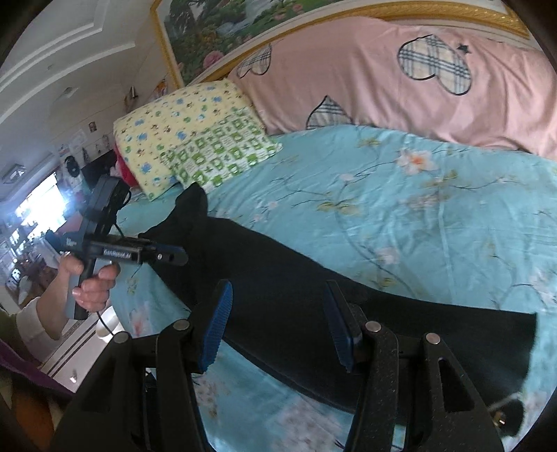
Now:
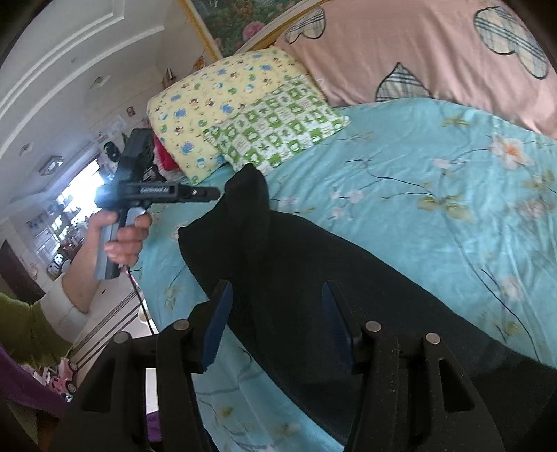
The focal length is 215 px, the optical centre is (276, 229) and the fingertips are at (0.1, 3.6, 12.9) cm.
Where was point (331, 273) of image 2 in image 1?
[255, 259]
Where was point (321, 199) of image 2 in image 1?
[247, 209]
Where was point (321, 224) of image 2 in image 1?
[245, 225]
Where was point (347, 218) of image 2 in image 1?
[264, 220]
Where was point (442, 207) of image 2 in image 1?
[336, 208]
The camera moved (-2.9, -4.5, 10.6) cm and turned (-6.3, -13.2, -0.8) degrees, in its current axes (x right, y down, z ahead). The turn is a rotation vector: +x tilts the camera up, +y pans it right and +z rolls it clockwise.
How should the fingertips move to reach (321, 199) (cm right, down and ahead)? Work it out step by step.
In image 1: (247, 209)
Lens distortion: too large to triangulate
Depth ≈ 33.9 cm
Right of the camera ≈ 7.3 cm
Down from the camera ≈ -4.9 cm
Offset = (right, down, depth) − fingertips = (7.3, -4.9, 33.9) − (0.1, 3.6, 12.9) = (7.2, -8.5, 21.0) cm
If I closed now, would that point be between the fingertips? no
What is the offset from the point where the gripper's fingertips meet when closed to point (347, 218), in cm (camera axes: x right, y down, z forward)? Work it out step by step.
In image 1: (264, 220)
Lens distortion: too large to triangulate
Depth ≈ 28.4 cm
Right of the camera ≈ 9.8 cm
Down from the camera ≈ -1.6 cm
Offset = (right, down, depth) − fingertips = (9.8, -1.6, 28.4) − (0.1, 3.6, 12.9) = (9.7, -5.2, 15.5) cm
If I closed now, would that point be between the fingertips? no
